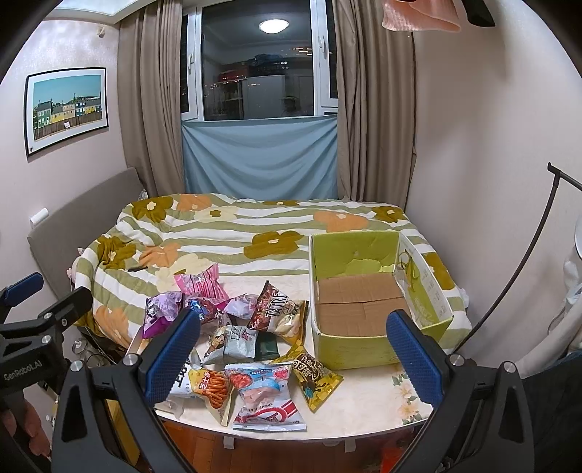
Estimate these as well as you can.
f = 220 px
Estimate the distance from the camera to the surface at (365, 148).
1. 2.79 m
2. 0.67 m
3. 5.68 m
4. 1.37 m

4

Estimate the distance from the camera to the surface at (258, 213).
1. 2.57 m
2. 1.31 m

2

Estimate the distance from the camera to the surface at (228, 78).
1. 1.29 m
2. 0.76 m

1

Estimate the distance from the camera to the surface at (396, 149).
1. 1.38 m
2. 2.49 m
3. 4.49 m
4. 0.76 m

1

